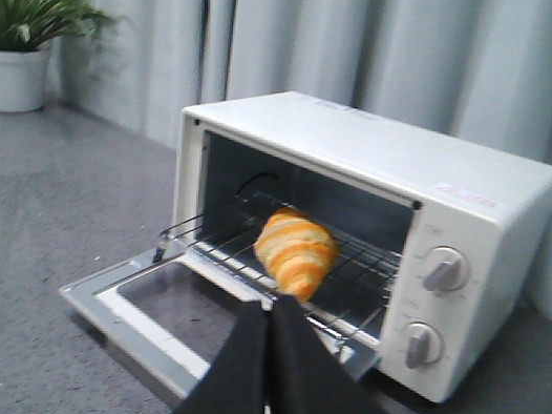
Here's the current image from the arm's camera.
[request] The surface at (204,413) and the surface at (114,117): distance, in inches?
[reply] Around 46.9 in.
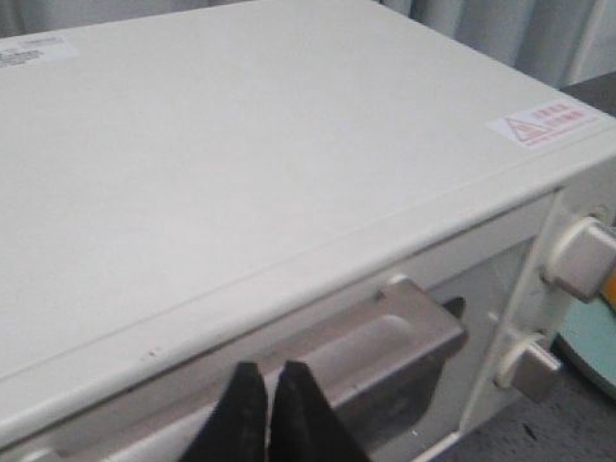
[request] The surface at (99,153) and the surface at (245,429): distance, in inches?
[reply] Around 5.9 in.
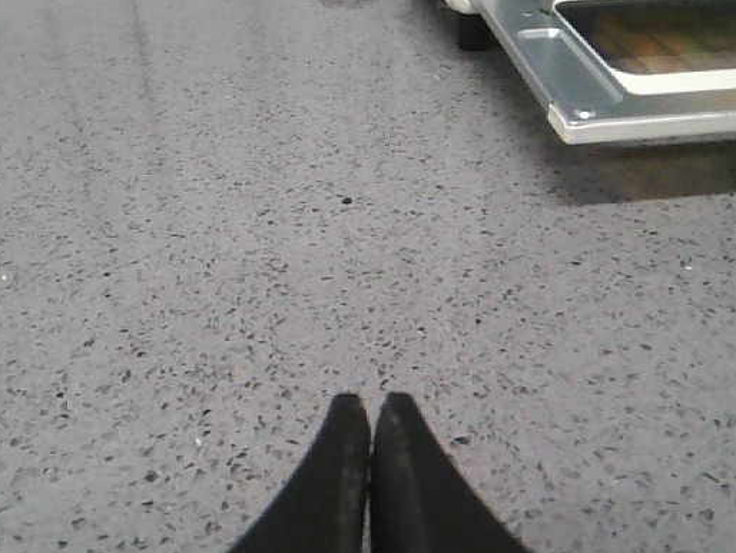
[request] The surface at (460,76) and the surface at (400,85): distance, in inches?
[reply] Around 1.3 in.
